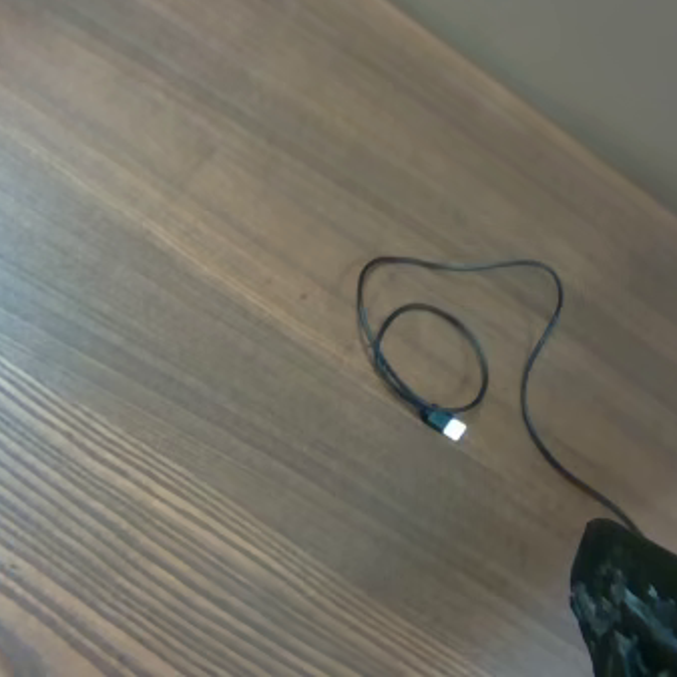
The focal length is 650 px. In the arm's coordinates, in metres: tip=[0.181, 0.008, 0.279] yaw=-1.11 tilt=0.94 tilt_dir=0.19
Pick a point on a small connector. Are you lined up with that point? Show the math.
Small connector: pixel (438, 418)
Going straight down, the gripper lands at: (76, 594)
Offset right in the image: about 0.240 m
Offset up in the image: about 0.123 m
Image right, in the arm's axes = (cos(yaw), sin(yaw)) = (cos(-1.11), sin(-1.11)) = (0.445, -0.896)
Image up, in the arm's axes = (-sin(yaw), cos(yaw)) = (0.896, 0.445)
Move = offset right * image right + offset up * image up = 0.240 * (0.445, -0.896) + 0.123 * (0.896, 0.445) = (0.217, -0.160) m
Goal = tip + move = (0.181, 0.008) + (0.217, -0.160) = (0.398, -0.152) m
Distance to move = sqrt(0.217^2 + (-0.160)^2) = 0.270 m
Lined up (within 0.02 m)? 0.270 >= 0.02, so no
